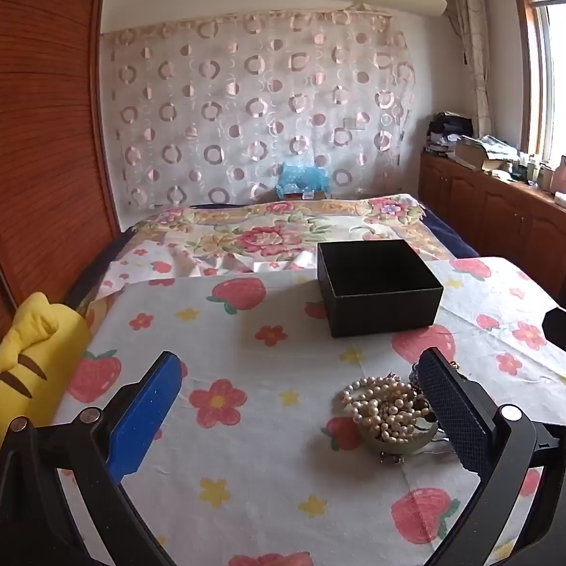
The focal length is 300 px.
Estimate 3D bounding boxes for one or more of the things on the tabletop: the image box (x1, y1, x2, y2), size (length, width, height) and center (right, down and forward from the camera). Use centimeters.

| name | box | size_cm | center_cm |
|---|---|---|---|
| green bowl | [357, 422, 438, 455] | [6.4, 2.2, 2.4] | [8.7, 12.8, 19.6] |

